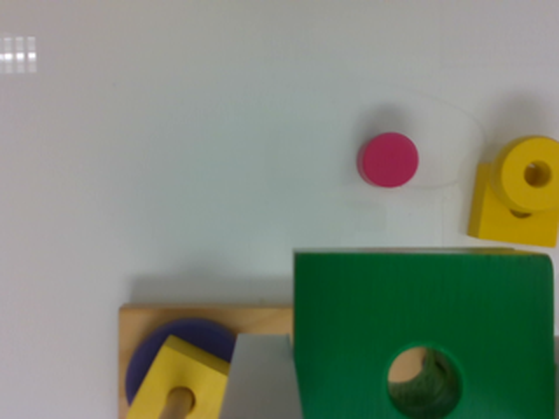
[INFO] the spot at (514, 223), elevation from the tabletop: 2cm.
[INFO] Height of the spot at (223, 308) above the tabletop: 2cm.
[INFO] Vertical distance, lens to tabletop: 36cm.
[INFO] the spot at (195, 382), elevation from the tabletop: 6cm.
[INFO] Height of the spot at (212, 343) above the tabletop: 4cm.
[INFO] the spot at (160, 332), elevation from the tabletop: 3cm.
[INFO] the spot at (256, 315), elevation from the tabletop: 2cm.
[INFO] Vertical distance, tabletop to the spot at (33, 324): 0cm.
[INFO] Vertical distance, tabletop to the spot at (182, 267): 0cm.
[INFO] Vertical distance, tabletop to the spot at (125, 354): 2cm.
